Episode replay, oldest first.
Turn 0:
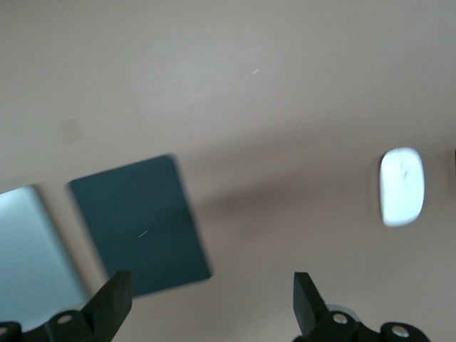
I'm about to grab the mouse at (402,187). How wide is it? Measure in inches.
About 2.7 inches, judging by the image.

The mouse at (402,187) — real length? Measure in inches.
My estimate is 4.8 inches.

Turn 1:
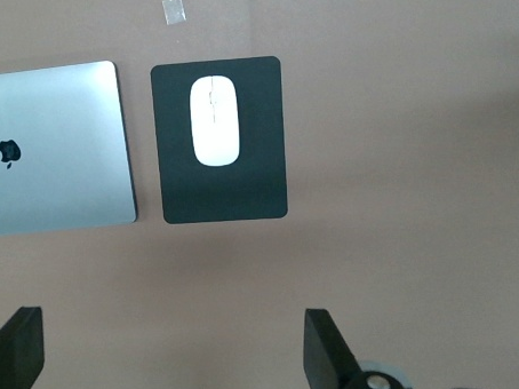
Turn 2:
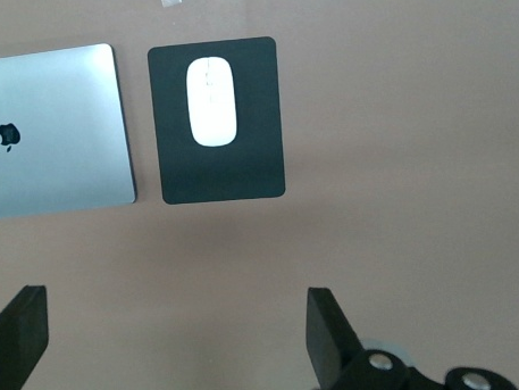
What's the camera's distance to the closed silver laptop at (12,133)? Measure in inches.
I'd estimate 22.7 inches.

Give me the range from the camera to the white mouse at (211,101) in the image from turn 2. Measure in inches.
I'd say 22.3 inches.

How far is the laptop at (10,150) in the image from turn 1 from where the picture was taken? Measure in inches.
Around 22.6 inches.

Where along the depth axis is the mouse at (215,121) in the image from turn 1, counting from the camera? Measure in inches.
22.2 inches, roughly.

